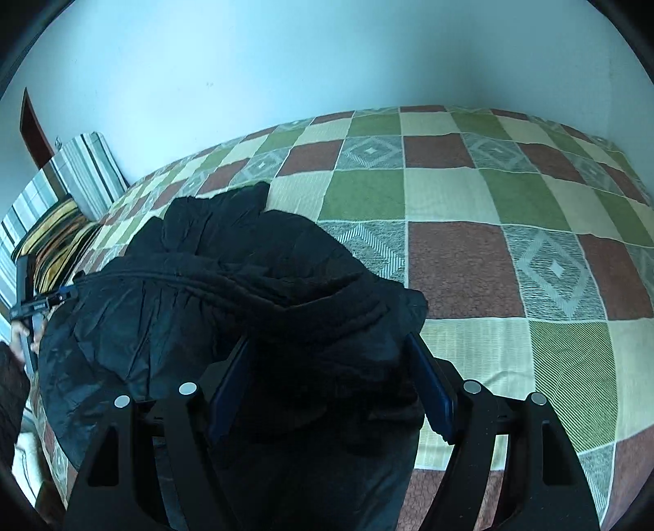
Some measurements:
which is deeper the surface at (191, 387) or the surface at (462, 311)
surface at (462, 311)
the depth at the surface at (320, 383)? Measure in millimeters. Digits only.
128
Less than 1000 millimeters from the camera: is that where the surface at (287, 114) is?
Yes
distance camera the surface at (140, 135)
Measure in millimeters. Digits only.
632
Estimate how far from the lens the surface at (310, 139) is. Measure in millimeters. Digits only.
411
Between the surface at (320, 383) and the surface at (462, 311), how far is it? Measure in millimeters. Digits only.
118
